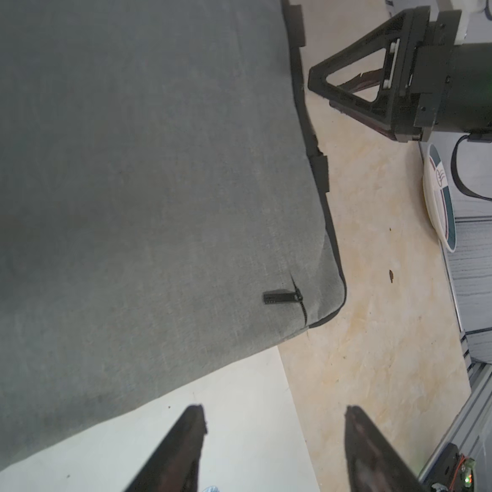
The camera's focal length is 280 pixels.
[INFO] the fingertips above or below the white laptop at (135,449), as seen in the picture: above
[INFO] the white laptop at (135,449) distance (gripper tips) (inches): 6.3
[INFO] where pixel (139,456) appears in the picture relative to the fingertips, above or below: below
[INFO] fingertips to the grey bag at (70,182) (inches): 5.8
